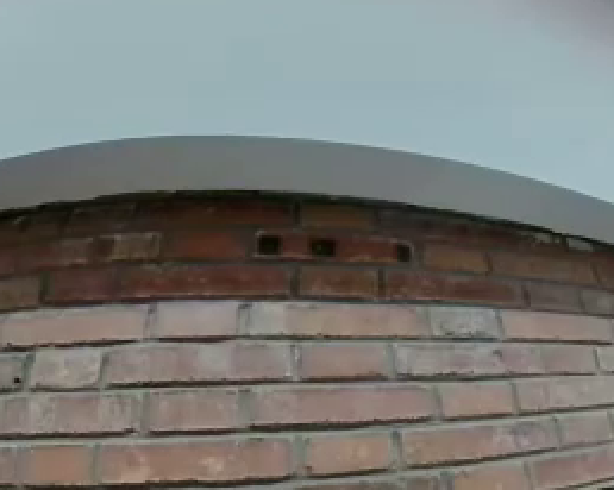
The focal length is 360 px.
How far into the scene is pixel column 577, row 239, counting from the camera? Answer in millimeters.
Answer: 583 millimeters.
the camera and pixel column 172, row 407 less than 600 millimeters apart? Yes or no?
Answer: Yes.
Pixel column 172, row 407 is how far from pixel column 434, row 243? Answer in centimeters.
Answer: 42.9 centimeters.
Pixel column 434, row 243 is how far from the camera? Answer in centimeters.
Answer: 55.3 centimeters.
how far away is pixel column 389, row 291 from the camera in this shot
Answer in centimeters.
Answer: 49.9 centimeters.
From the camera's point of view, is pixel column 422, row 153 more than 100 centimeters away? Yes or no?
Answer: No.
